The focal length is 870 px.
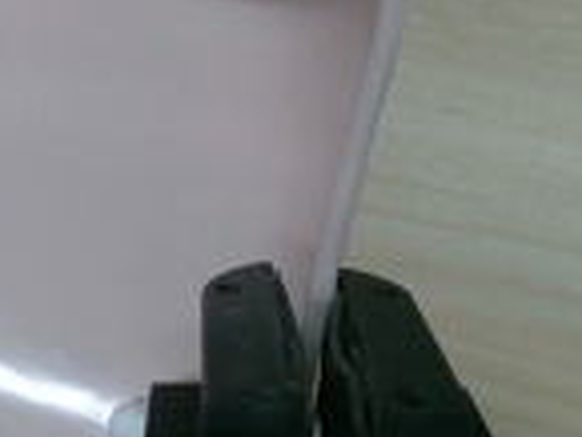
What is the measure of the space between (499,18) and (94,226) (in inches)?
5.47

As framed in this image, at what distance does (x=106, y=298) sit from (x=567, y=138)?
13.7 cm

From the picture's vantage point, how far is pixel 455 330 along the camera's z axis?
9.17 inches

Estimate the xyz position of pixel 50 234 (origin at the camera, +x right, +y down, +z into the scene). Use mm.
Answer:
(-48, 3, 171)

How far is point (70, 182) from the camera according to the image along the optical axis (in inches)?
6.76

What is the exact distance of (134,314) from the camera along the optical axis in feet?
0.55

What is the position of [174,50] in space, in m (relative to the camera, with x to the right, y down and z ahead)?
(-0.023, -0.033, 0.172)

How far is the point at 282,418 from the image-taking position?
0.08m

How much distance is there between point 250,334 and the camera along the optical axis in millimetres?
90

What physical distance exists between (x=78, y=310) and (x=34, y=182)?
0.091ft

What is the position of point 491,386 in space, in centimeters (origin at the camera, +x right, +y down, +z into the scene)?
(5.2, 4.4, 22.8)

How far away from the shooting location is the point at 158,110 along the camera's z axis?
0.560ft

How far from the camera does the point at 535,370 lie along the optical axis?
0.23 metres

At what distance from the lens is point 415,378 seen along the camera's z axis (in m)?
0.08

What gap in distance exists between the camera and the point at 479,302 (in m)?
0.23
